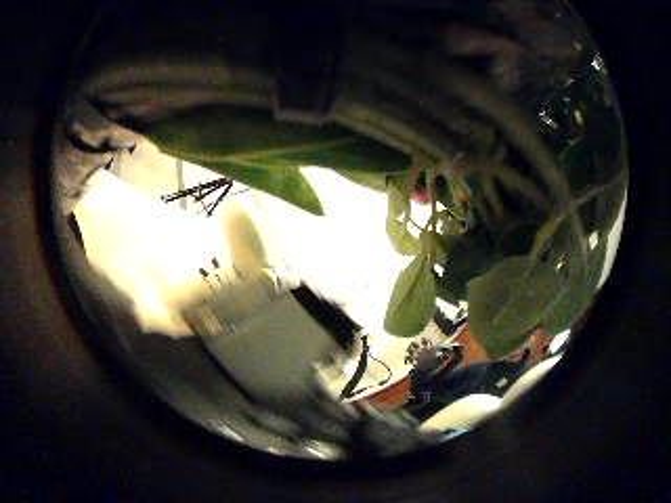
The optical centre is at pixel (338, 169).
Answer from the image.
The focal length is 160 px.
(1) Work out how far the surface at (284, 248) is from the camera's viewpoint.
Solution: 127.7 centimetres
